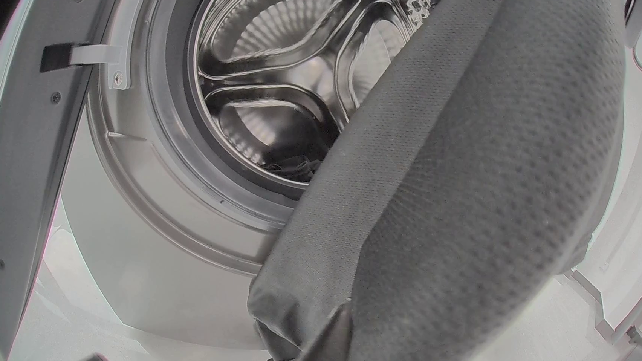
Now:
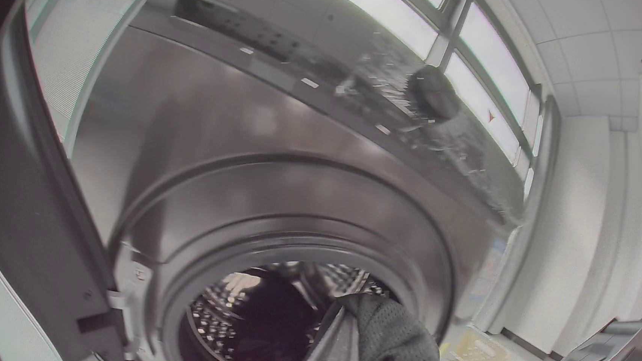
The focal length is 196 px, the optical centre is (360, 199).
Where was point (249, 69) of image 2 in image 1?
out of view
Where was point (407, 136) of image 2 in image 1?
out of view
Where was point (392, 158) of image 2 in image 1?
out of view
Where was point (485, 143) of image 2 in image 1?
out of view
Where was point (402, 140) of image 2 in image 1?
out of view
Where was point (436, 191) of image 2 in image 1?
out of view
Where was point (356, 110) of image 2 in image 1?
out of view
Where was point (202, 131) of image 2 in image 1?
out of view
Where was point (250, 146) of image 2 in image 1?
out of view
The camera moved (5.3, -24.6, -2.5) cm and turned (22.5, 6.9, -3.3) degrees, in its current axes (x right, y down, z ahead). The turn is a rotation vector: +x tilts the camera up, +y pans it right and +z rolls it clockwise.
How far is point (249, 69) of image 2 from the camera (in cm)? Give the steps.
Match in image 1: out of view, so can't triangulate
Depth ≈ 11.6 cm
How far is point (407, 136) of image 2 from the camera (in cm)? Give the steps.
Match in image 1: out of view, so can't triangulate
Depth ≈ 17.3 cm
